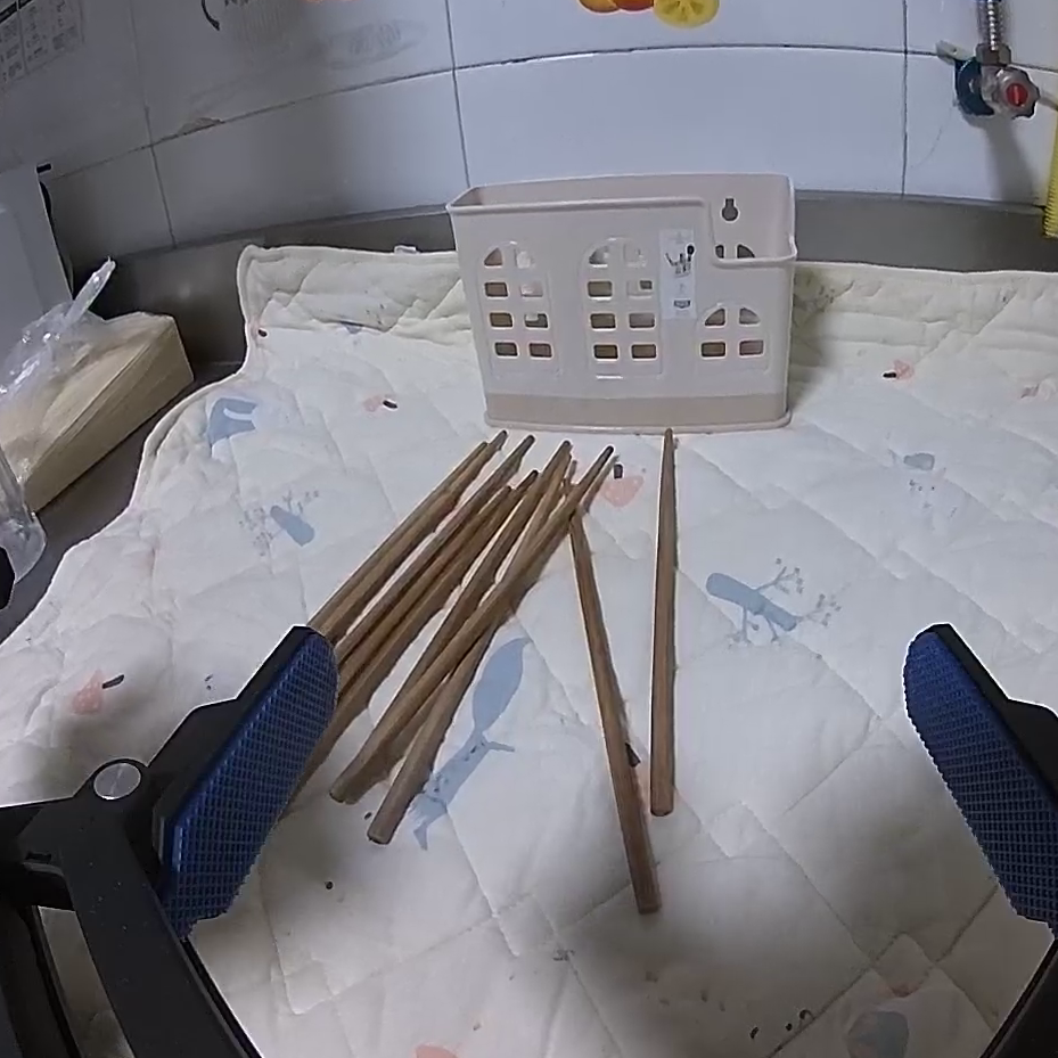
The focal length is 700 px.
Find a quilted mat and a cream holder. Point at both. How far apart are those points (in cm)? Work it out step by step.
Quilted mat: pixel (902, 574), depth ~ 29.9 cm
Cream holder: pixel (629, 335), depth ~ 39.1 cm
Offset across the image ~ 17.3 cm
Depth offset = 39.1 - 29.9 = 9.2 cm
Total distance = sqrt(offset across the image**2 + depth offset**2) = sqrt(17.3**2 + 9.2**2) = 19.6 cm
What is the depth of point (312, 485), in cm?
39.7
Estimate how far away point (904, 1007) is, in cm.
14.0
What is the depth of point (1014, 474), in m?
0.351
